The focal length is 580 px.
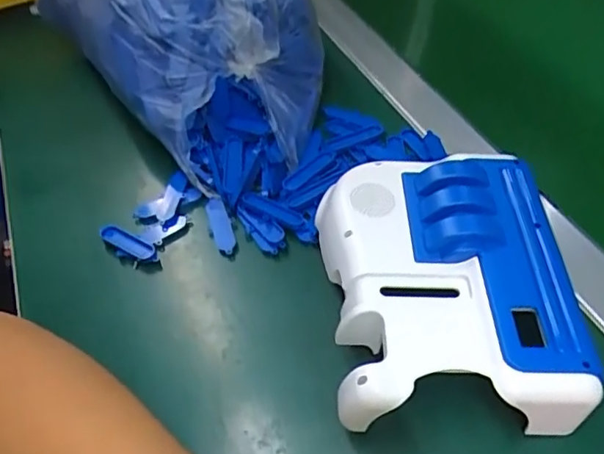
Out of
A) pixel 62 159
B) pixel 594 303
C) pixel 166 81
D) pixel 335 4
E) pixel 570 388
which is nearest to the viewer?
pixel 570 388

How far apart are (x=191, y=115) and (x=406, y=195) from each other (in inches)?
7.46

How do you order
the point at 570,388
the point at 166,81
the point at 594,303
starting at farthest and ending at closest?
the point at 594,303, the point at 166,81, the point at 570,388

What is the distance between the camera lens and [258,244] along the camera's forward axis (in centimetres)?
42.9

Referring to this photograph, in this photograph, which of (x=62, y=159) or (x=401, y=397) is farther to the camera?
(x=62, y=159)

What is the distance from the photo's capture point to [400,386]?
28.5cm

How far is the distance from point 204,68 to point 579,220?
127.4 cm

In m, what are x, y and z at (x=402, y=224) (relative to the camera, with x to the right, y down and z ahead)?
(0.061, -0.002, 0.350)

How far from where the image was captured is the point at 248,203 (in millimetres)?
448

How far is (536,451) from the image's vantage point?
1.023 ft

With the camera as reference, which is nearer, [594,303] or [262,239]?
[262,239]

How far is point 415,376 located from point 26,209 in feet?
1.469

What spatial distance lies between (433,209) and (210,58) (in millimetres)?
211

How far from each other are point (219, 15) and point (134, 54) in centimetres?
7.7

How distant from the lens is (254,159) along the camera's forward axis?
445mm

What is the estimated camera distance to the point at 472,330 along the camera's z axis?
30.6 cm

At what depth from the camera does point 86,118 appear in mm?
538

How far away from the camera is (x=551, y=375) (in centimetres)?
28.4

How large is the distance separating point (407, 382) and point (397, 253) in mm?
82

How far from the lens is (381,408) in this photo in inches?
11.41

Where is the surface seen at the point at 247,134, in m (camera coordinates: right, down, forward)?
(-0.044, -0.075, 0.470)

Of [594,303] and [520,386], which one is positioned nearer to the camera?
[520,386]

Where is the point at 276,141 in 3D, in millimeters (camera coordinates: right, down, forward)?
(-20, -66, 448)
